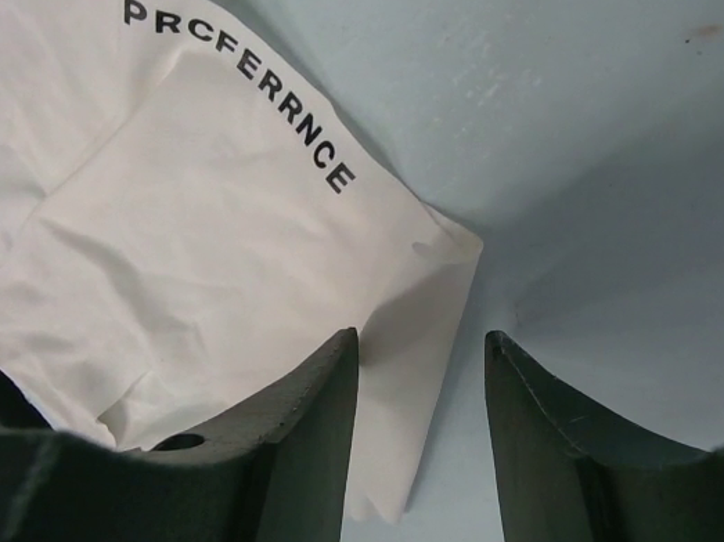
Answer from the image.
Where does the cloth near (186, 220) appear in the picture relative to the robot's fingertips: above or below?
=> Above.
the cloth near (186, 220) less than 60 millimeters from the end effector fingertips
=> Nope.
